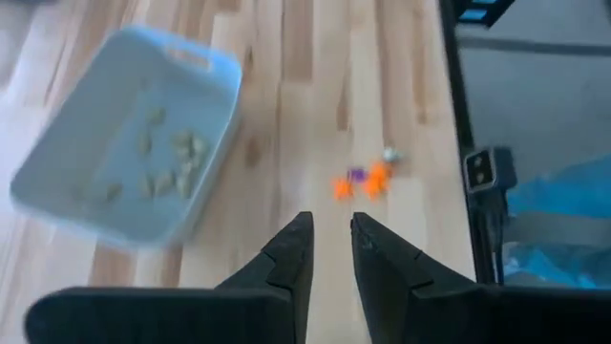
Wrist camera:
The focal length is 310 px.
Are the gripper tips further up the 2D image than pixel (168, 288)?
Yes.
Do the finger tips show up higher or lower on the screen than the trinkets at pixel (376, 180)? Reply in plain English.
In the picture, the finger tips appear lower than the trinkets at pixel (376, 180).
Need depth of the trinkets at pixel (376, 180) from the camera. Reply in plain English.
The depth of the trinkets at pixel (376, 180) is 360 mm.
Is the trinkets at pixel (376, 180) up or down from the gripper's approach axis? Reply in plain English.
To aim directly at the trinkets at pixel (376, 180), the end effector must shift, in its own frame, down.
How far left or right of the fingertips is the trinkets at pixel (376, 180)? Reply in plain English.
The arm's lateral step to align the jaws with the trinkets at pixel (376, 180) is 69 mm to the right.
